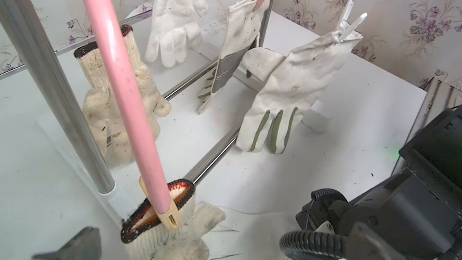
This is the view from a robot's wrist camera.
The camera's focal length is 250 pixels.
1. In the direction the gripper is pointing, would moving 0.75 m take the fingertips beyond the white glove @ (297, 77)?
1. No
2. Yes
2
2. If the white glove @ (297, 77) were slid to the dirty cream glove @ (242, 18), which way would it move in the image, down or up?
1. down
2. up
2
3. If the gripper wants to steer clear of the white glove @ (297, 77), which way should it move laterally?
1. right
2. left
2
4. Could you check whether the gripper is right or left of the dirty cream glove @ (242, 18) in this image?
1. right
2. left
2
